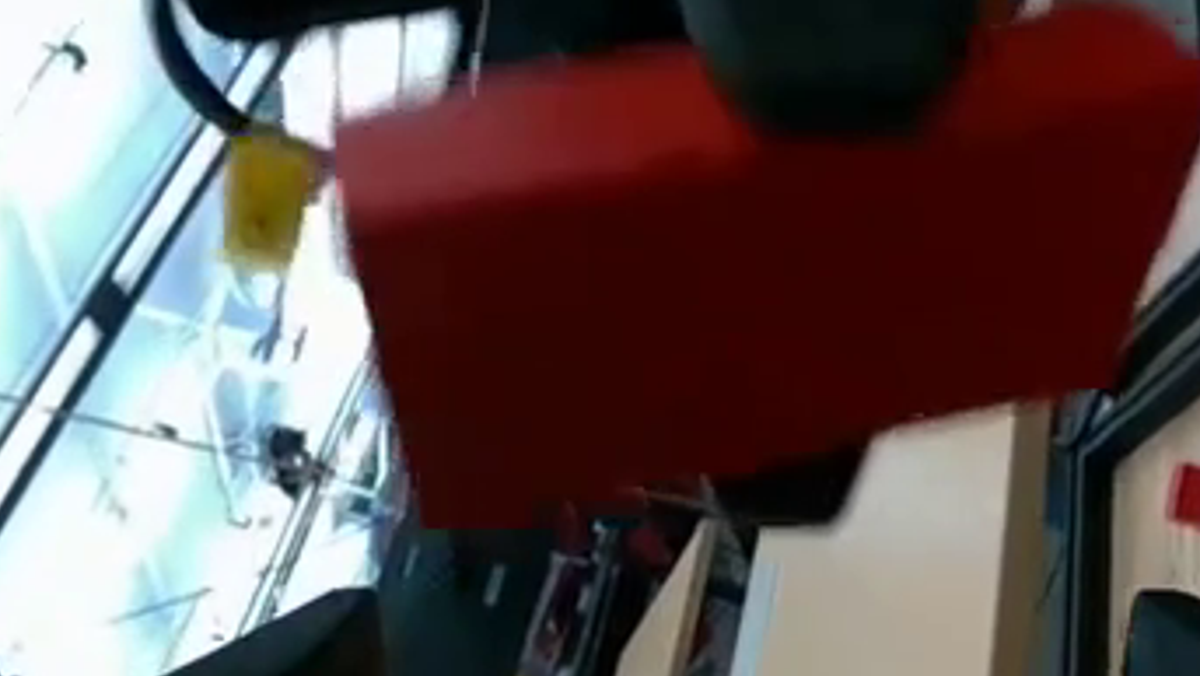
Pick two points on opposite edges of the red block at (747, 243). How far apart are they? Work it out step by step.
True size ≈ 5.8 cm
Edge pixels: (374, 326), (1198, 145)
Size in the image = √((1198 − 374)² + (326 − 145)²) = 844 px
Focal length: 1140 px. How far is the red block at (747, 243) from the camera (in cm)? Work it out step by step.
Depth = focal length × true size / size in the image = 1140 × 5.8 / 844 = 7.8 cm
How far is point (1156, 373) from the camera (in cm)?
63.9
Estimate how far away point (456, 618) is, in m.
2.915
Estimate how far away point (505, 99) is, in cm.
7.4
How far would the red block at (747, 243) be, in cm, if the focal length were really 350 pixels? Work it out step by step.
Depth = focal length × true size / size in the image = 350 × 5.8 / 844 = 2.4 cm
